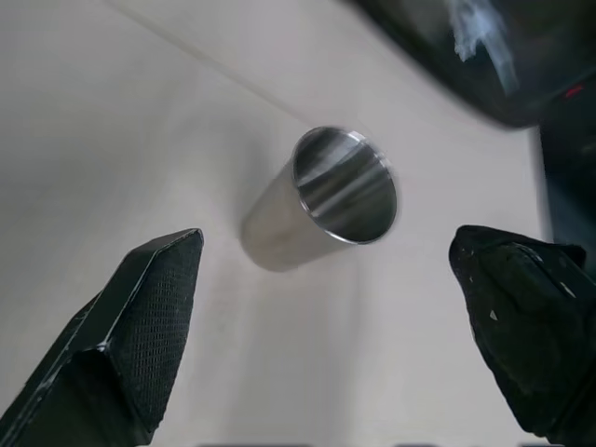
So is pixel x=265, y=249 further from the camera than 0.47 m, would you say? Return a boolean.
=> false
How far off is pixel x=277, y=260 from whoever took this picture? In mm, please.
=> approx. 222 mm
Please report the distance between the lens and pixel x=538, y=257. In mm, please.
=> approx. 71 mm
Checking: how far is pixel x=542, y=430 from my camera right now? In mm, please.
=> approx. 67 mm
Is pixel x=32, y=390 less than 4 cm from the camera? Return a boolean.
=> false
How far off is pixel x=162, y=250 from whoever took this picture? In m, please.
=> approx. 0.076 m
